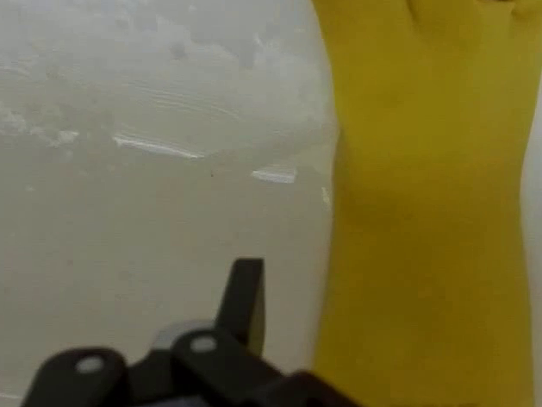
* **the spot at pixel 271,230 distance from viewpoint:** 28.5 cm
* **the spot at pixel 42,210 depth (from camera):** 27.5 cm
* **the spot at pixel 352,262 depth value:** 28.9 cm
* **the spot at pixel 37,403 camera depth:** 10.0 cm
* **distance from camera to the spot at pixel 254,95:** 25.6 cm
* **sensor-to-spot at pixel 465,309 distance:** 29.5 cm
